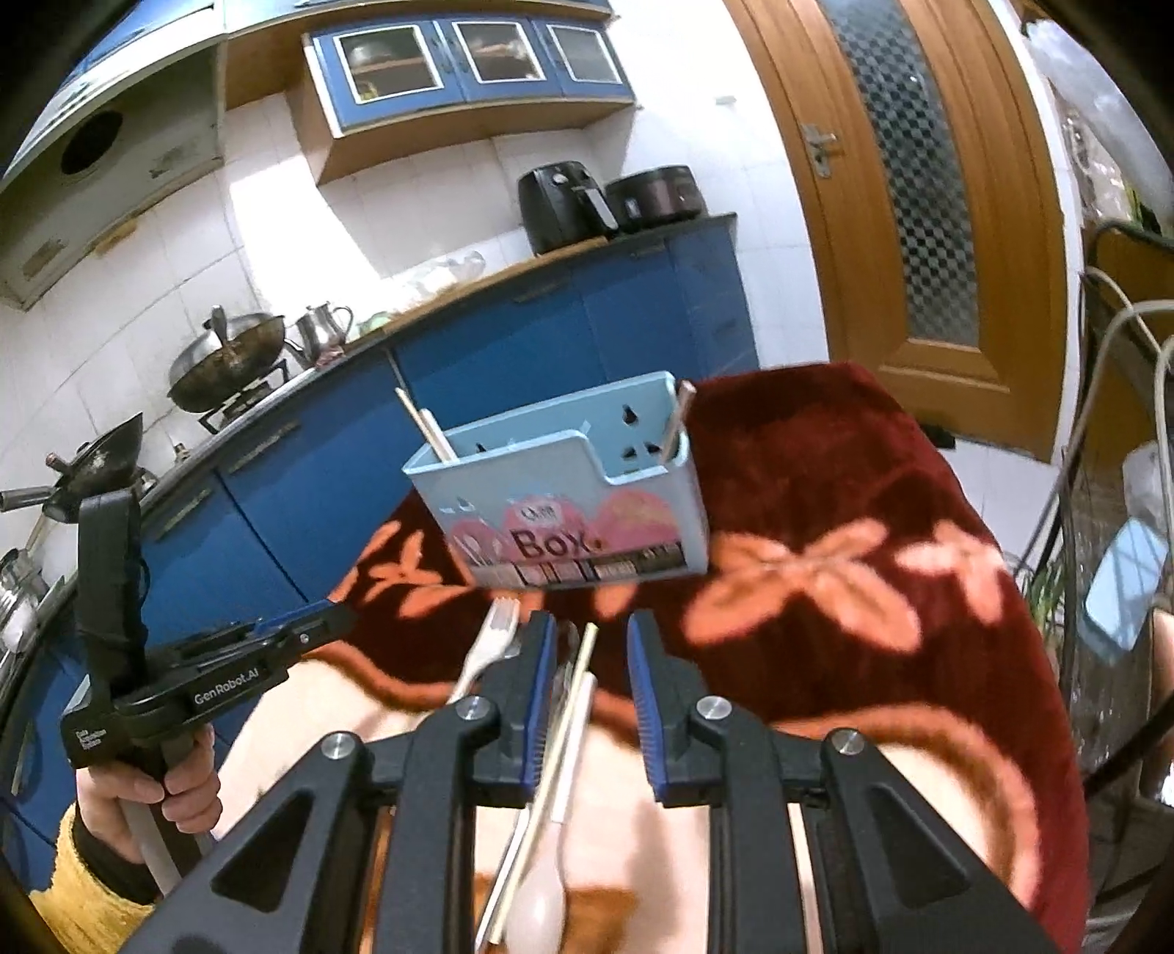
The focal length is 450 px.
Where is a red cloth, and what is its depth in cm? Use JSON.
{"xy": [858, 594], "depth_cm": 22.3}
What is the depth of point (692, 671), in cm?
9.4
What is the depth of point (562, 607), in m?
0.302
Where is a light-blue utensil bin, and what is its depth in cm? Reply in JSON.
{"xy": [560, 492], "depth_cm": 27.2}
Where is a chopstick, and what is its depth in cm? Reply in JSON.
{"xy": [666, 445], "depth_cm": 28.0}
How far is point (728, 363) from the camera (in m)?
1.440
